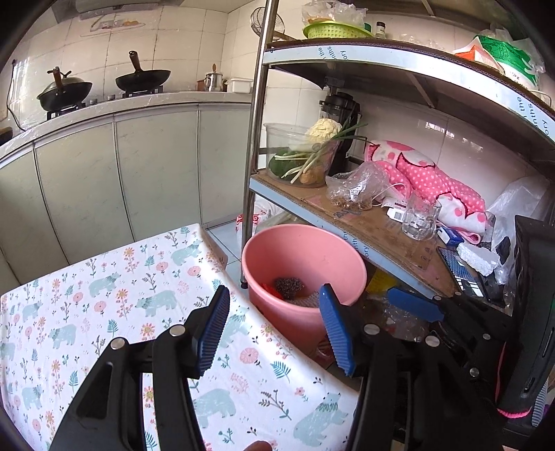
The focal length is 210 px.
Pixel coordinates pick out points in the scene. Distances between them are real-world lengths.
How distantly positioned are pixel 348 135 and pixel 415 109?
28.9cm

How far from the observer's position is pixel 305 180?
56.6 centimetres

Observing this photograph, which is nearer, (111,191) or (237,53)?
(111,191)

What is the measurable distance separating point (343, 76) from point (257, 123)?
42.8cm

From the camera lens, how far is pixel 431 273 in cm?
33.3

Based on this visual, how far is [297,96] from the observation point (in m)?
0.866

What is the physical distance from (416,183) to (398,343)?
0.623 meters

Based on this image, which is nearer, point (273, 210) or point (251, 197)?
point (251, 197)

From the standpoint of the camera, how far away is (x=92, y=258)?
0.287 metres

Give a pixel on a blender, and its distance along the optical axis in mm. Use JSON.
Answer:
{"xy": [342, 115], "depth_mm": 581}

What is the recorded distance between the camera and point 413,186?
0.540 meters

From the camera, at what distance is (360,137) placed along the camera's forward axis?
0.586 meters

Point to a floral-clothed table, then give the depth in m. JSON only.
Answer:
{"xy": [104, 295], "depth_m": 0.249}

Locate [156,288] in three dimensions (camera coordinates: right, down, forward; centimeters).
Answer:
(-18.5, 8.1, 28.9)

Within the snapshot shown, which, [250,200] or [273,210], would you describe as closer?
[250,200]

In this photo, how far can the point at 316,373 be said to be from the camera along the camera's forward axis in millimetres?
206

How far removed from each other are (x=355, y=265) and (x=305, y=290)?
175mm

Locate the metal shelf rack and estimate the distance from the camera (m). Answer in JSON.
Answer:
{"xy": [255, 115], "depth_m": 0.544}

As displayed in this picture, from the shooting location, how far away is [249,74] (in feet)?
3.340

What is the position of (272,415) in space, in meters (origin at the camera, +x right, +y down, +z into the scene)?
(-0.003, 0.186, 0.164)
